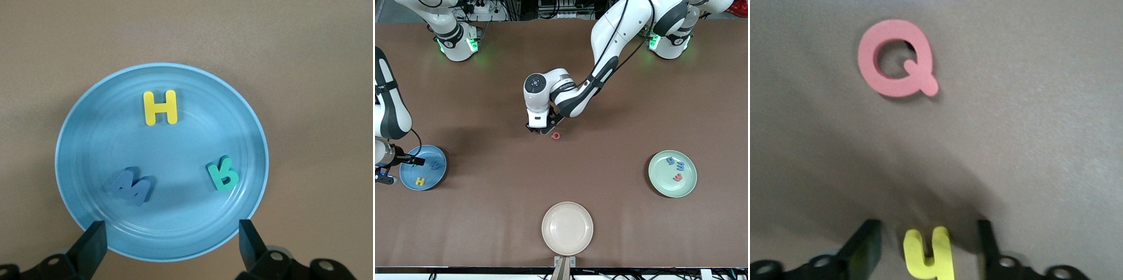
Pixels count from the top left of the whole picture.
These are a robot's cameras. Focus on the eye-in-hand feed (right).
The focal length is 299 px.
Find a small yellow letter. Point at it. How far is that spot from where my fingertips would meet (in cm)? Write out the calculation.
Where the fingertips would meet: pixel (927, 244), depth ≈ 16.4 cm
Small yellow letter: pixel (943, 259), depth ≈ 14.7 cm
Ahead = object depth − fingertip depth = 14.7 − 16.4 = -1.7 cm
Right of the fingertips ≈ 0.9 cm
Down from the fingertips ≈ 0.1 cm
Straight-line distance = √(ahead² + right² + down²) = √((-1.7)² + 0.9² + 0.1²) = 1.9 cm
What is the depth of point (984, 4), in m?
0.13
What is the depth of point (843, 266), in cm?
11.5
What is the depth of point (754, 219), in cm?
14.8
